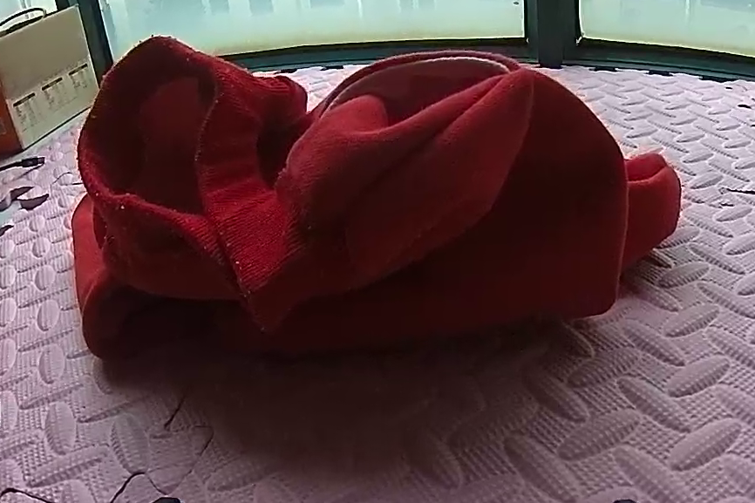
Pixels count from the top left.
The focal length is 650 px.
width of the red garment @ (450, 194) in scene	106 mm.
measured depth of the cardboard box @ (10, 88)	605 mm.
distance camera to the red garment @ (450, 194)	189 mm.
